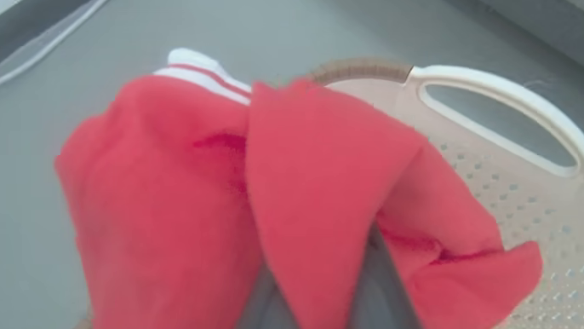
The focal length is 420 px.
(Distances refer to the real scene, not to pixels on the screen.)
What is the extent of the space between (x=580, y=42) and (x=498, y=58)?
97 mm

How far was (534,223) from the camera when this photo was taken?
25.6 centimetres

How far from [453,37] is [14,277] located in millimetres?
479

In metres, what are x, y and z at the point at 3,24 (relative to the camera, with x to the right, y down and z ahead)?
(-0.294, -0.144, 0.440)

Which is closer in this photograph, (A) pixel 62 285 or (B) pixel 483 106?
(B) pixel 483 106

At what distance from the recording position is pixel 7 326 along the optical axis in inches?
14.45

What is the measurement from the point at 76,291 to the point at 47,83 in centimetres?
22.2

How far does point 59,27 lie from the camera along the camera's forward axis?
0.476m

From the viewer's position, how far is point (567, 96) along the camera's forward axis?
0.384 metres

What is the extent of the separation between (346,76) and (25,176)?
0.338 metres

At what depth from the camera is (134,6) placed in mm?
483

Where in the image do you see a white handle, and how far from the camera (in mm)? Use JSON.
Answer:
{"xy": [512, 101], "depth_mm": 210}

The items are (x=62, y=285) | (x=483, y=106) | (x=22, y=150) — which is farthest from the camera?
(x=22, y=150)

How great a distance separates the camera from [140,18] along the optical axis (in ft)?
1.560

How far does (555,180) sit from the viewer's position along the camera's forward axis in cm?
22.8

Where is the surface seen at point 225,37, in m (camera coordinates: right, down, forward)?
(-0.071, -0.139, 0.457)

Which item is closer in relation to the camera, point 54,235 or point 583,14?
point 583,14

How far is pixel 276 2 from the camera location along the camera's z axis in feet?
1.540
